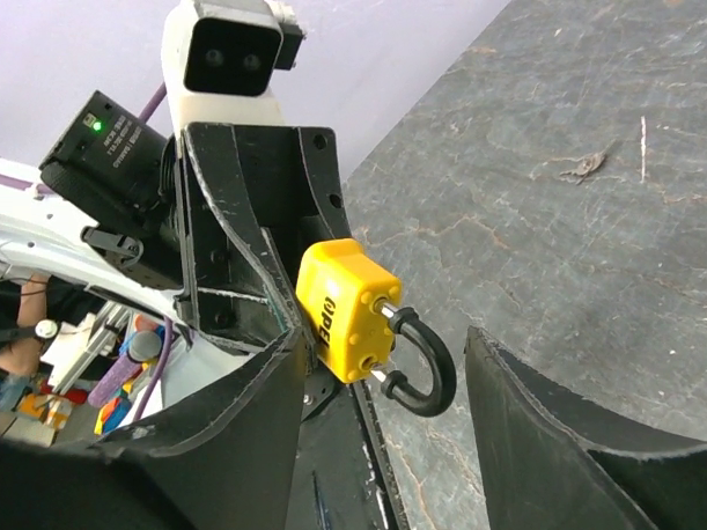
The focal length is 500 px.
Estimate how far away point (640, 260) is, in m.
0.340
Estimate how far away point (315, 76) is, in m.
0.707
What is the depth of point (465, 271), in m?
0.459
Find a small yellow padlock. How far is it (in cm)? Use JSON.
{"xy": [346, 286], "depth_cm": 17.9}
